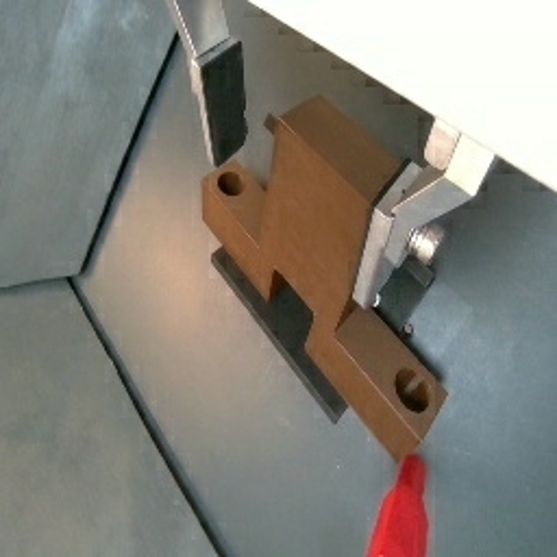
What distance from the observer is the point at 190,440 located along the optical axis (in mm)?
297

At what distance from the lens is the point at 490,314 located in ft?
0.647

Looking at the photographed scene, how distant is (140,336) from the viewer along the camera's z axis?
326 mm

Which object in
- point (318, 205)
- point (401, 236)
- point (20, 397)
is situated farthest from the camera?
point (20, 397)

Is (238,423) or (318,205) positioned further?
(238,423)

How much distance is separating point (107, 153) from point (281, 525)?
11.48 inches

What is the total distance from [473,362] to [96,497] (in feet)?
0.975

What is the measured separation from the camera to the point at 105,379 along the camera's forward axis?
0.327 m

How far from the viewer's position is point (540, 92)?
0.184ft

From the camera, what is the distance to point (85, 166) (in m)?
0.324

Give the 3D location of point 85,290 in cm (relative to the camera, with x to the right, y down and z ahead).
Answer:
(-20.1, 1.0, 36.3)

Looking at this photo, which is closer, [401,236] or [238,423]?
[401,236]

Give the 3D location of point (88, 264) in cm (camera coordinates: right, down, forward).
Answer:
(-19.8, -1.1, 36.2)

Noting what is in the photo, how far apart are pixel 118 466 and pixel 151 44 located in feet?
0.922

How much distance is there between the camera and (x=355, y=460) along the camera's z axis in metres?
0.232

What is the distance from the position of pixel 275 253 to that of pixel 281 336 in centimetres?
4.3

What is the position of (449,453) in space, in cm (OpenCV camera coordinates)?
(10.9, 8.1, 20.6)

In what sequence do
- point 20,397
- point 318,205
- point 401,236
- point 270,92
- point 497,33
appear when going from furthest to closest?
point 20,397
point 270,92
point 318,205
point 401,236
point 497,33

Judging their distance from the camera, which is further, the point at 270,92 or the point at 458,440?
the point at 270,92

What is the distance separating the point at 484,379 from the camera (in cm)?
19.8

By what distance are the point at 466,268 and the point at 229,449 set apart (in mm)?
202

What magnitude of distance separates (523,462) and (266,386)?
16.4cm

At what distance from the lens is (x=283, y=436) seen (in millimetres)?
257
